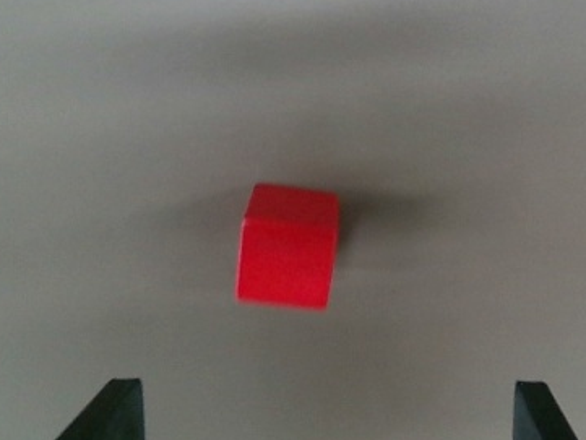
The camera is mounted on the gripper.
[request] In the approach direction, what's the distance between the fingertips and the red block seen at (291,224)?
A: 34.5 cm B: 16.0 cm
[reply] B
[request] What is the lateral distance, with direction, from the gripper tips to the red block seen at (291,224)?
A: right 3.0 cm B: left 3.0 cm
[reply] B
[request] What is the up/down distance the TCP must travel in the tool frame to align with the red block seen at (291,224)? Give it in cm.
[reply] Up 1.4 cm.
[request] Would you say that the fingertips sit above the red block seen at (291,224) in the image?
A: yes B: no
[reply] B
